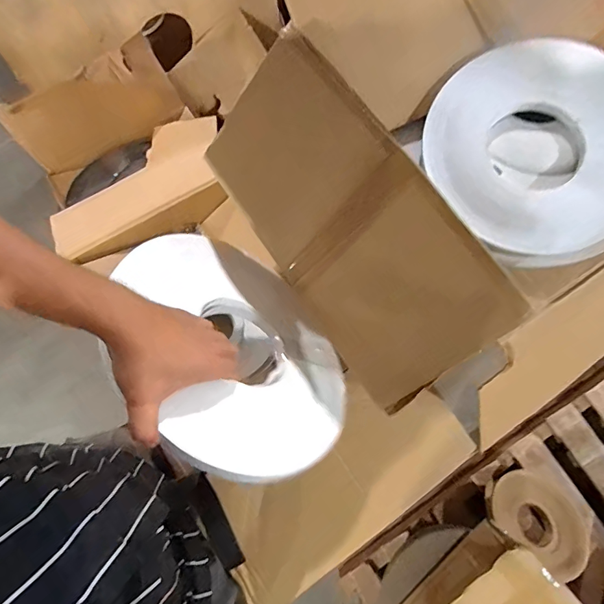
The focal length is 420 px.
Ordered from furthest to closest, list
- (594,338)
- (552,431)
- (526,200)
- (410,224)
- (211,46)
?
(211,46), (552,431), (594,338), (526,200), (410,224)

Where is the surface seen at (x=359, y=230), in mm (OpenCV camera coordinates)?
(70, -87, 512)

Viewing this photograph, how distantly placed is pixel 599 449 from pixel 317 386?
1.126 m

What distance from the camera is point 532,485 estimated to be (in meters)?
1.186

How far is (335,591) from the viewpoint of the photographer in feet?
4.117

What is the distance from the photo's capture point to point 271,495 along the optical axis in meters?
0.665

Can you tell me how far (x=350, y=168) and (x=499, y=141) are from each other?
211 millimetres

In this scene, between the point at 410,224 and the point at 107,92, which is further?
the point at 107,92

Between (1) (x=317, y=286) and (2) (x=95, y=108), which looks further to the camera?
(2) (x=95, y=108)

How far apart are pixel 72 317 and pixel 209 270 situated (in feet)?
0.814

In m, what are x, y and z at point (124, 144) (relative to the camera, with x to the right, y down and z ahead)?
(-0.535, -0.476, 1.289)

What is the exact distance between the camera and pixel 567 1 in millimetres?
589

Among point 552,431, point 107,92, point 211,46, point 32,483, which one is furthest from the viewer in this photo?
point 211,46

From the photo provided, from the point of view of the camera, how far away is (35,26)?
1170 millimetres

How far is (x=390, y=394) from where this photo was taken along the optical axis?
0.535 meters

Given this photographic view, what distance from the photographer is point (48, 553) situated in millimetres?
308

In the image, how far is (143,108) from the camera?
121.4 centimetres

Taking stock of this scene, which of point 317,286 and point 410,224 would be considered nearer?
point 410,224

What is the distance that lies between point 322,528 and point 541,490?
2.818ft

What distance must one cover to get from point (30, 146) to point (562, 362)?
55.04 inches

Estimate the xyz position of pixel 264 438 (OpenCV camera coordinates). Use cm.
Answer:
(-4.4, 16.0, 49.7)

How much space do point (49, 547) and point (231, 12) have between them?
1617mm

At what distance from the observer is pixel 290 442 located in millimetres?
524
